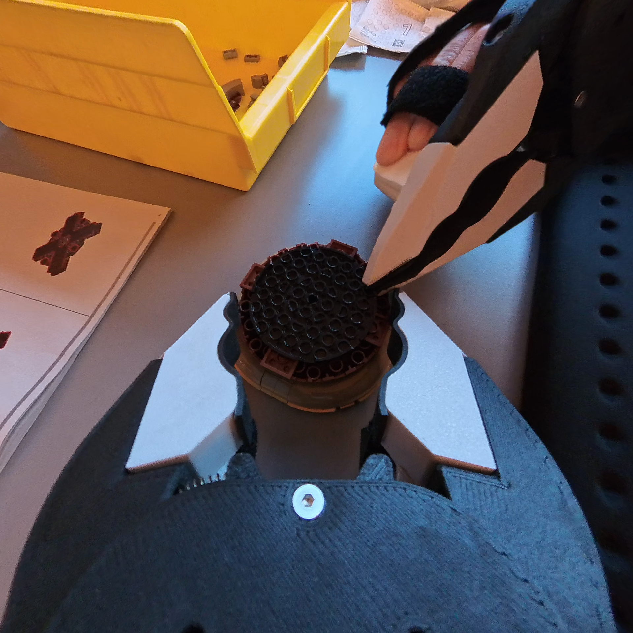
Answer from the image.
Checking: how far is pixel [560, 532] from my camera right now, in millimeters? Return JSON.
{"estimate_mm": 49}

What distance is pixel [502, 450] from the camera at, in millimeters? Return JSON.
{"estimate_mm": 62}

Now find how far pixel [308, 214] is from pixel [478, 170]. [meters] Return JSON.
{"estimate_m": 0.121}

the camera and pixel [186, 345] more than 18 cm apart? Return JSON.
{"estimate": false}

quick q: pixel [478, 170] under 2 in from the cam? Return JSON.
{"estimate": false}

